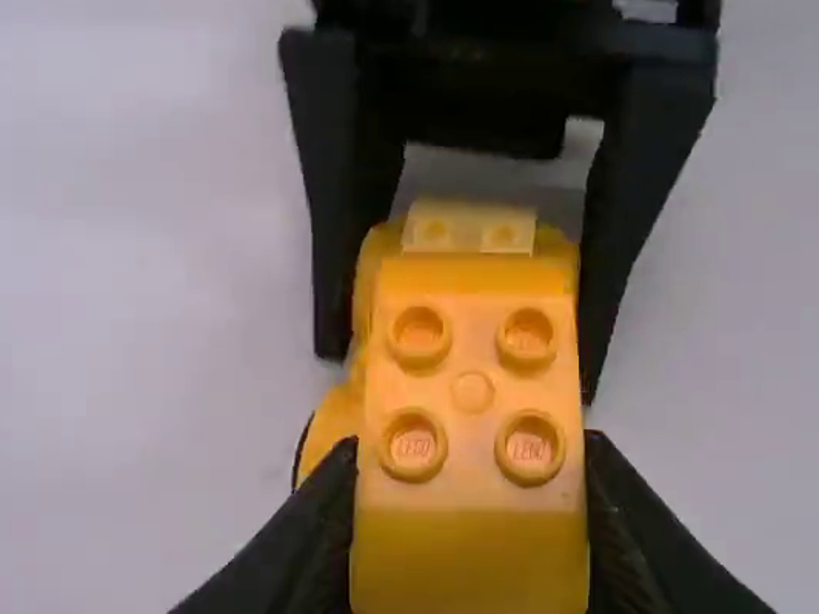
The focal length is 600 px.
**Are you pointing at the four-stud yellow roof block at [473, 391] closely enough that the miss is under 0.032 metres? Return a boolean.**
true

